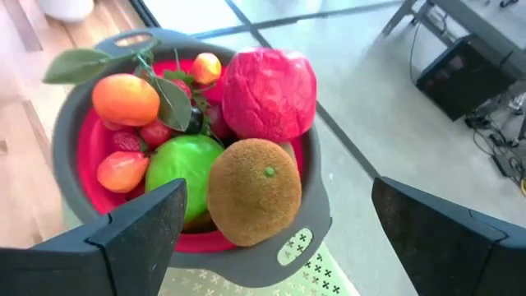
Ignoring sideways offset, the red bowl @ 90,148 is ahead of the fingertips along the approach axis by 8.9 cm.
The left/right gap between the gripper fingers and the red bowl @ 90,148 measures 13.8 cm to the left.
